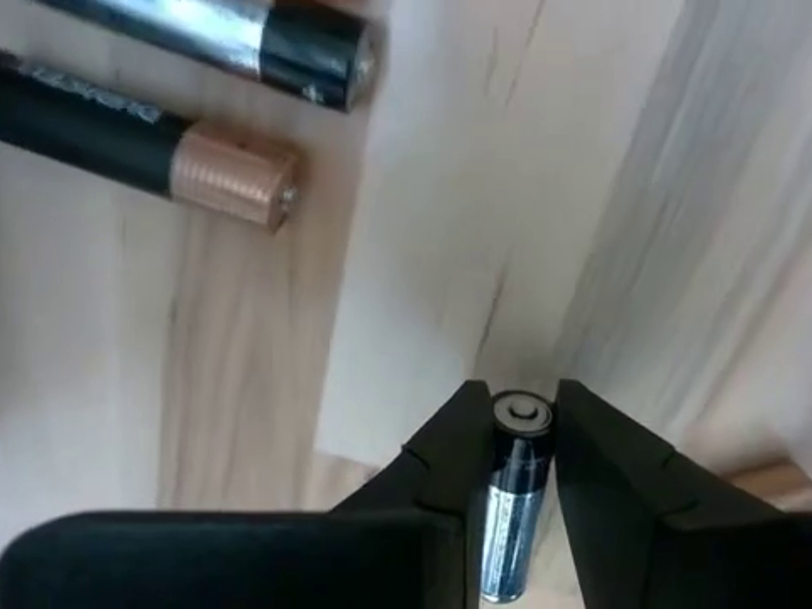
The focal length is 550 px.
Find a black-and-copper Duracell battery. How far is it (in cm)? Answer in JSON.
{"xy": [219, 170], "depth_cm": 9.0}
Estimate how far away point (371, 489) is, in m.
0.064
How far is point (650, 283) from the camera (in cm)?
10.5
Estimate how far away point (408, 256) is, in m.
0.103
